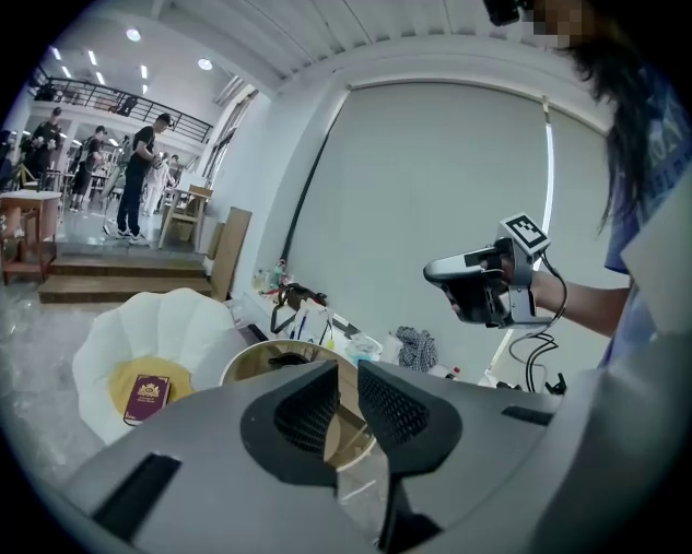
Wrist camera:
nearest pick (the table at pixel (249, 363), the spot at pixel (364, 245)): table at pixel (249, 363)
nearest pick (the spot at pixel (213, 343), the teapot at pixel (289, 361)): teapot at pixel (289, 361)
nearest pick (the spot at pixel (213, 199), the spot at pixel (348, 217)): spot at pixel (348, 217)
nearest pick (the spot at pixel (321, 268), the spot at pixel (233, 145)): spot at pixel (321, 268)
